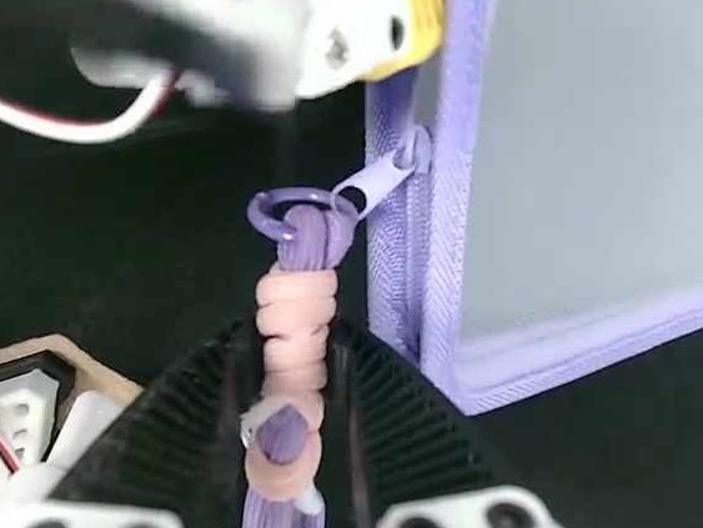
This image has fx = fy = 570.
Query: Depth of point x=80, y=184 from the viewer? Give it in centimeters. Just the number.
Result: 19.3
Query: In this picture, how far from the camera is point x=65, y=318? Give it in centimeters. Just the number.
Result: 20.5
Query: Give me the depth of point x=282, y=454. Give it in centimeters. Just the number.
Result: 12.2
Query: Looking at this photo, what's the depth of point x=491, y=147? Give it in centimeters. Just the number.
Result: 21.6
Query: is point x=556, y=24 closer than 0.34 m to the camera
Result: yes
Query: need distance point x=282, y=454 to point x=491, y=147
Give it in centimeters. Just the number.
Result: 14.4
